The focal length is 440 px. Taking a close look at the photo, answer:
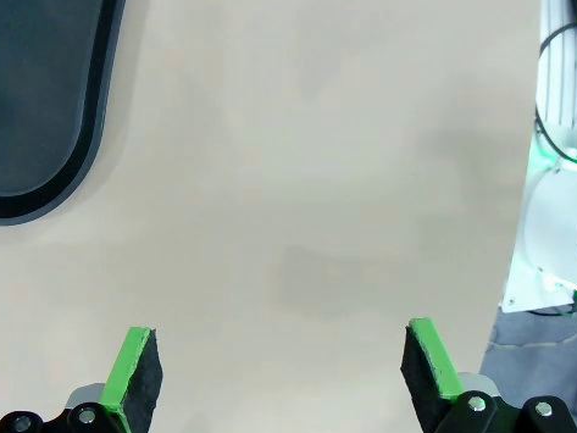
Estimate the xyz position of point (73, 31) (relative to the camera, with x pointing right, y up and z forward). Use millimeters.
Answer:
(-116, 100, 205)

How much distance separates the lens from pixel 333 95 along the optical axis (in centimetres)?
25.7

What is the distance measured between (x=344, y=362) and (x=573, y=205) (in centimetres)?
32.3

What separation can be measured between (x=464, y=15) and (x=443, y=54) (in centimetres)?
3.7

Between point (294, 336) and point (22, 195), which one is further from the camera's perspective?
point (294, 336)

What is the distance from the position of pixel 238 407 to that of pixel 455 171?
220 mm

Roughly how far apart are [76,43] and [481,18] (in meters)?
0.267

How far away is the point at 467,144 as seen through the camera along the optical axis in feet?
0.953

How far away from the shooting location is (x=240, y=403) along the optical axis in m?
0.280

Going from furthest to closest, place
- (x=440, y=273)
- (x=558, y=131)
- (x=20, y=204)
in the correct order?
(x=558, y=131), (x=440, y=273), (x=20, y=204)

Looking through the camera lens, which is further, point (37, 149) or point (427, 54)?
point (427, 54)

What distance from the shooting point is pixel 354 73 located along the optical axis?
258 millimetres

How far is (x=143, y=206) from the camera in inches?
9.38

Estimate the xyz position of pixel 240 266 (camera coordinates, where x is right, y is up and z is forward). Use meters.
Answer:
(-0.028, -0.030, 0.261)

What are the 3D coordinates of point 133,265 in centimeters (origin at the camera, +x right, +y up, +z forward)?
(-8.9, -2.8, 24.3)

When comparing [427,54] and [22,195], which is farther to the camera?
[427,54]

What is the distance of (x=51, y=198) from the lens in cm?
21.2

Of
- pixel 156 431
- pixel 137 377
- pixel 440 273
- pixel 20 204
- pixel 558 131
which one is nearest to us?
pixel 137 377

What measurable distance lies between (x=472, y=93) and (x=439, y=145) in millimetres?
47

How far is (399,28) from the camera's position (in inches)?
10.24

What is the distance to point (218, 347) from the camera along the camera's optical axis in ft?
0.878

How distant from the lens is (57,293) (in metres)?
0.233

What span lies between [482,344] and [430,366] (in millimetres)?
269
